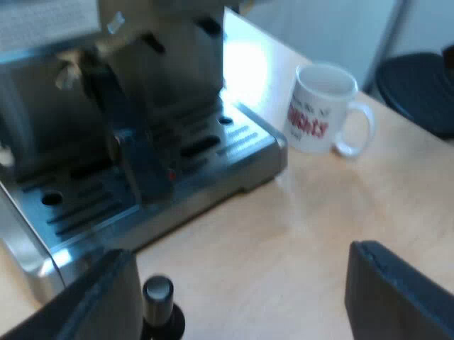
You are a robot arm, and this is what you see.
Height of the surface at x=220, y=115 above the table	6 centimeters
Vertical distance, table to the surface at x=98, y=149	6 centimeters
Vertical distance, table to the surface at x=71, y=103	11 centimeters
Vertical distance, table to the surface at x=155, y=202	18 centimeters
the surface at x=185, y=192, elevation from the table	5 centimeters
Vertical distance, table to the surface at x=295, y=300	0 centimeters
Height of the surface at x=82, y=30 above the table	24 centimeters
